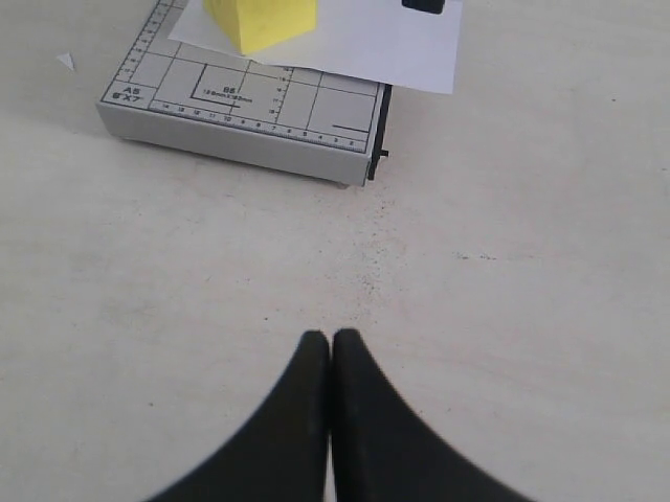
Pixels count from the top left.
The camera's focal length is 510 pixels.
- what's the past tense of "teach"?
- taught
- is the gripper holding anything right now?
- no, nothing
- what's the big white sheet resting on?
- It's lying partly on the flat grey base with the printed grid and hanging over its right side.
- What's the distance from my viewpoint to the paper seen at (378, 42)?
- roughly 0.376 metres
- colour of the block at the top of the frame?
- yellow
